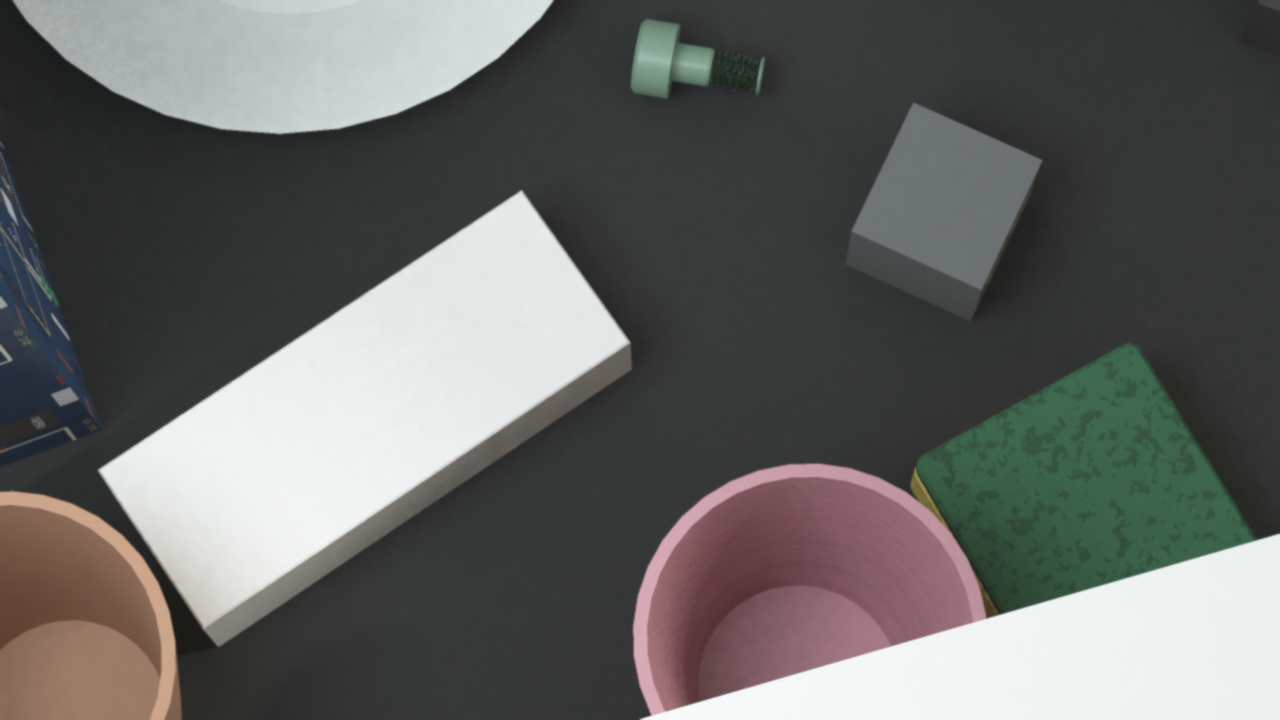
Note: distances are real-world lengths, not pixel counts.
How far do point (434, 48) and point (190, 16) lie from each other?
0.211ft

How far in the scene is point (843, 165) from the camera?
0.83 m

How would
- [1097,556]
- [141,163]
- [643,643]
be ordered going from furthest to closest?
[141,163] → [1097,556] → [643,643]

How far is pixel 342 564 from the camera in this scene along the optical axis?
80.5 cm

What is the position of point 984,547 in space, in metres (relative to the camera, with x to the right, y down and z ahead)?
(0.082, 0.045, 0.780)

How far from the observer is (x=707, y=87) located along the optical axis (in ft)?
2.74

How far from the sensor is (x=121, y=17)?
82.8 centimetres

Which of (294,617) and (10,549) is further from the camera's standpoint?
(294,617)

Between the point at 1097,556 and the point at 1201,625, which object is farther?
the point at 1097,556

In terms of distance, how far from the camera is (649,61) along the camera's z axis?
81.8cm

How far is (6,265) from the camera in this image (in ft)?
2.39

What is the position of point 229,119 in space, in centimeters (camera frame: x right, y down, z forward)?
(-10.3, -6.0, 81.5)

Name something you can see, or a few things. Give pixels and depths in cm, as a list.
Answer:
- block (942, 211): 79.5 cm

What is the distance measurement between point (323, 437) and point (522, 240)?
0.07m

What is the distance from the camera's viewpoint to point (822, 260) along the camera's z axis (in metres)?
0.82

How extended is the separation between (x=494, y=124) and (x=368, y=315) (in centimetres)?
7.0

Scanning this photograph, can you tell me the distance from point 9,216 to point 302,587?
0.377 ft

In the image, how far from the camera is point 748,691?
37.7 centimetres
